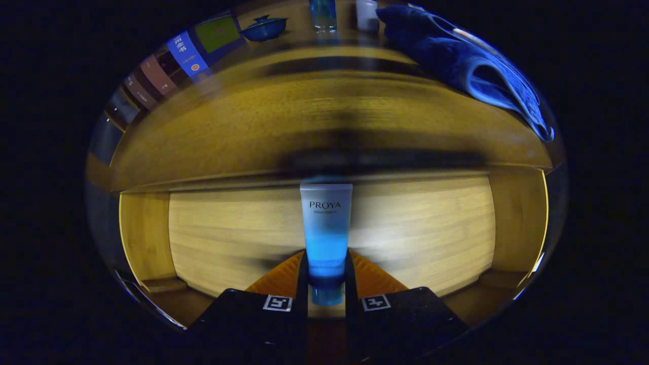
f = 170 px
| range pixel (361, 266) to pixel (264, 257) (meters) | 0.099 |
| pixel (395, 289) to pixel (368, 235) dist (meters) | 0.074 |
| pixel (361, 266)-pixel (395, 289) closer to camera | pixel (395, 289) |
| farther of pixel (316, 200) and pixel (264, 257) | pixel (264, 257) |
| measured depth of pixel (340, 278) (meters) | 0.120 |
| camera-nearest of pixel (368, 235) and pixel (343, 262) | pixel (343, 262) |
